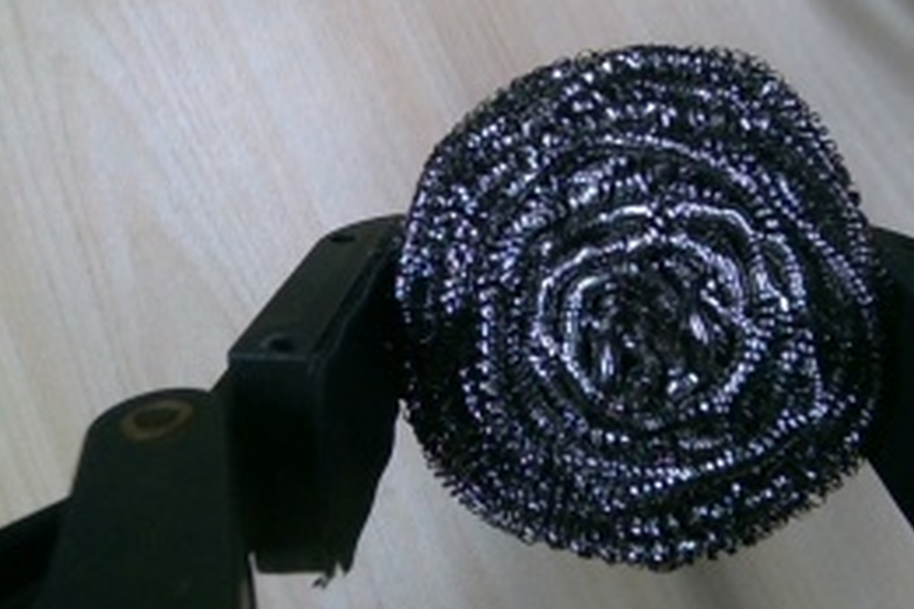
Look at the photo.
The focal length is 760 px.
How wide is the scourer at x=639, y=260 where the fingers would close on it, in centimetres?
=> 4.5 centimetres
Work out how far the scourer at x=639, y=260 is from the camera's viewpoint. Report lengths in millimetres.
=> 65 millimetres
